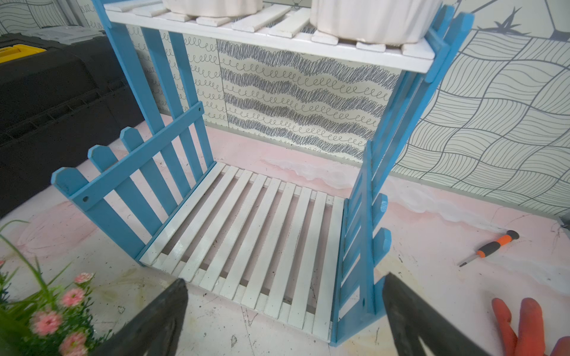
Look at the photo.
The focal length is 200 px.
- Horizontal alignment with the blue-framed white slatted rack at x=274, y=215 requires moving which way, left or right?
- left
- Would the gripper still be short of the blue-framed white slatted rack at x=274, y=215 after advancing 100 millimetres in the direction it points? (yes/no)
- yes
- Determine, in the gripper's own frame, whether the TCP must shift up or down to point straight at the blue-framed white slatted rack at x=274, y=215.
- down
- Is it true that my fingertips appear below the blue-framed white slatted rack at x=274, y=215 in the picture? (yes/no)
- yes
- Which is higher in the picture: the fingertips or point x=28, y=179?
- point x=28, y=179
